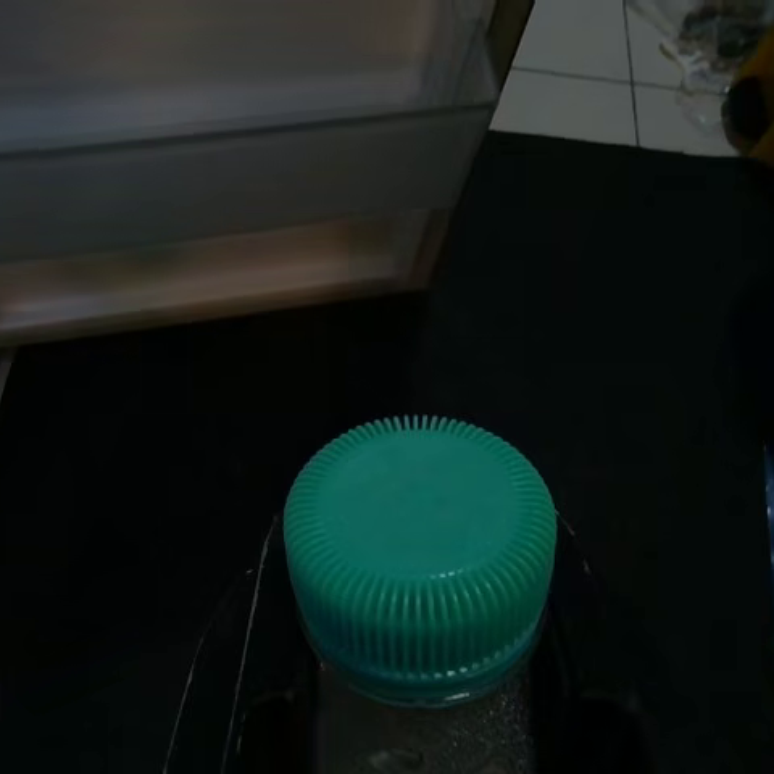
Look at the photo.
Looking at the picture, what's the actual width of the green ribbed cap? Answer in cm. Just the number.
2.8

Estimate the distance from the camera to the green ribbed cap. Answer in cm. Just the number.
6.8

